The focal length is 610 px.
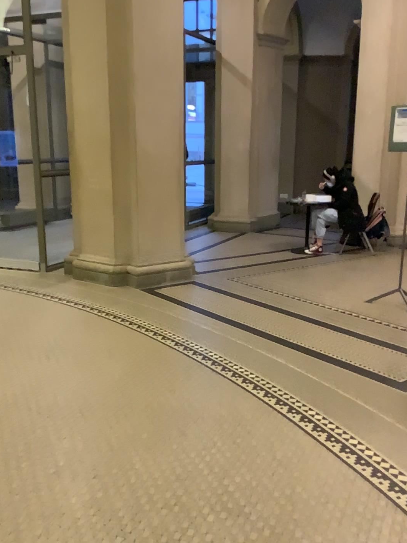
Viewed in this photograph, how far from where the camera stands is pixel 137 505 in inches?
101

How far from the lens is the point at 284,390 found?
3781mm

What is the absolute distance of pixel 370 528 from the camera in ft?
7.93

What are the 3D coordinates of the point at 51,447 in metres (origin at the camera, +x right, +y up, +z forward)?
(-0.76, -0.88, 3.03)

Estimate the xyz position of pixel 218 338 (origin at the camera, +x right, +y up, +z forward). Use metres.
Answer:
(0.11, -0.52, 4.74)

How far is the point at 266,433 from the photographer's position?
10.6 feet

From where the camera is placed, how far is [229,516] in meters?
2.49

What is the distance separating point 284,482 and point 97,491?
2.75 feet

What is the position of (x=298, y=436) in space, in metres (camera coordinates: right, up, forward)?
(0.50, -0.87, 3.18)

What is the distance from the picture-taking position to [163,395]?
369cm

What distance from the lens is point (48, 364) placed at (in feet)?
13.7

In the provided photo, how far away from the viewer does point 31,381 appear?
3.86m

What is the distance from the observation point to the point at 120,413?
344 cm
